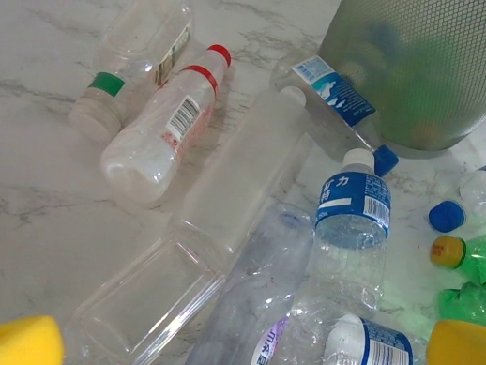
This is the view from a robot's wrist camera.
To wedge a folded napkin into the gap between the white red-cap bottle @ 159,141 and the crumpled bluish bottle @ 251,300, which side of the crumpled bluish bottle @ 251,300 should it go against, from the camera's view: right or left?
Answer:
left
If the white red-cap bottle @ 159,141 were in the middle of the frame, which direction, left or right, would the camera turn to put the crumpled bluish bottle @ 251,300 there instead?
Answer:
right
